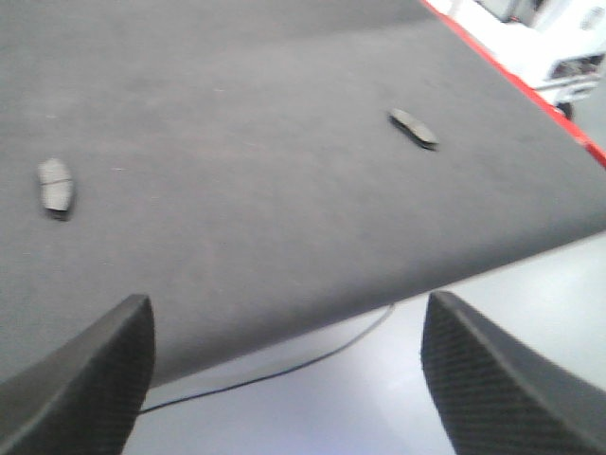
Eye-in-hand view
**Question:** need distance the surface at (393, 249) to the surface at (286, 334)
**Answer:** 0.194 m or so.

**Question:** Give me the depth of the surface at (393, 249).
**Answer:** The depth is 0.657 m.

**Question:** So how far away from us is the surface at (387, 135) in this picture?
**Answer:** 0.816 m.

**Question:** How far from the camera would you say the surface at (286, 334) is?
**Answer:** Approximately 0.581 m.

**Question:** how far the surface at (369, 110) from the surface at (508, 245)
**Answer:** About 0.335 m.

